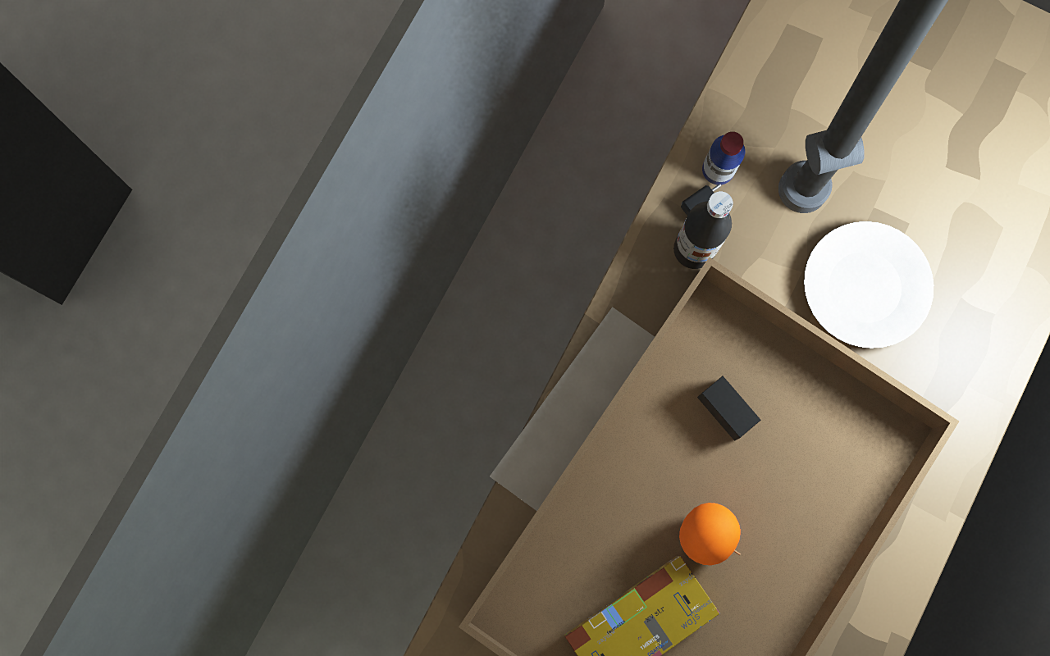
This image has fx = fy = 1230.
When you look at this photo, can you tell me which of the two, point (120, 455) or point (695, 296), is positioned farther away from the camera that took it?
point (120, 455)
When you look at this photo, can you tell me which of the two, the bottle seen at (723, 158) or point (602, 252), is positioned farther away from the camera that took it?
point (602, 252)
When you look at this photo, can you tell me which of the two, point (600, 261) or point (641, 464), is positioned farther away from the camera that took it?
point (600, 261)
Need depth of the box seen at (646, 616) from the camera. Answer in meters. Number only.
1.63
